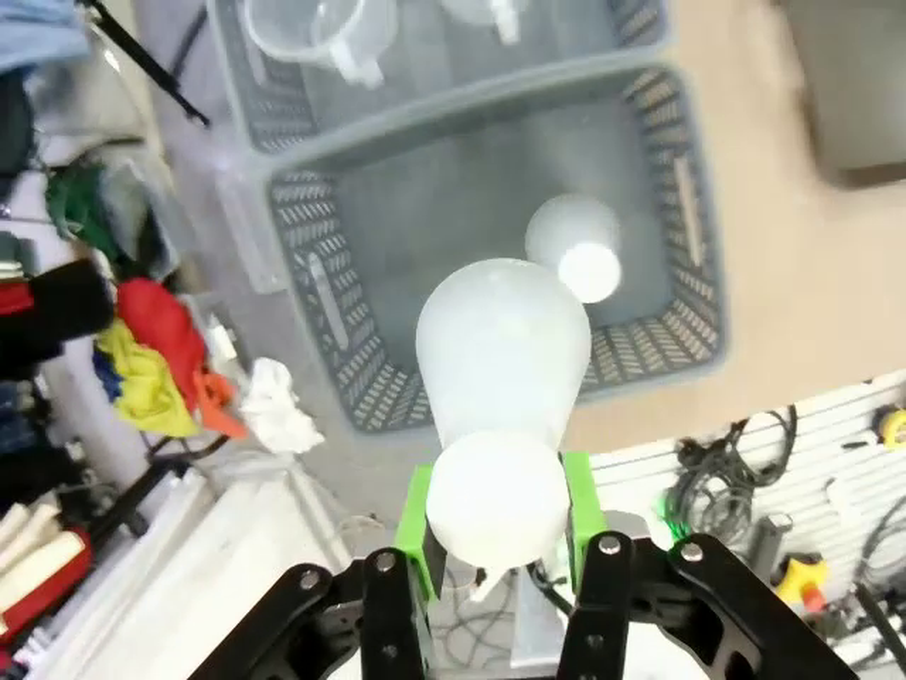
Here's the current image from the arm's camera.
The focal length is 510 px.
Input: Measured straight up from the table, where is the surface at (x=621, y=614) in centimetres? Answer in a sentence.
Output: The surface at (x=621, y=614) is 40.6 cm above the table.
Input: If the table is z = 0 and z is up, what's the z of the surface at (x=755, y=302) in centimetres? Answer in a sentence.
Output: The surface at (x=755, y=302) is 0.0 cm above the table.
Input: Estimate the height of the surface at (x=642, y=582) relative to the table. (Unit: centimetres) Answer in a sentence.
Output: Relative to the table, the height of the surface at (x=642, y=582) is 39.2 cm.
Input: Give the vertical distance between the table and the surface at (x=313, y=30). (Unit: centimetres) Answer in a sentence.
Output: Measured up from the table, the surface at (x=313, y=30) is at 2.1 cm.
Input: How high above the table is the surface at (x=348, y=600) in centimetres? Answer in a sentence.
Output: Measured up from the table, the surface at (x=348, y=600) is at 39.8 cm.
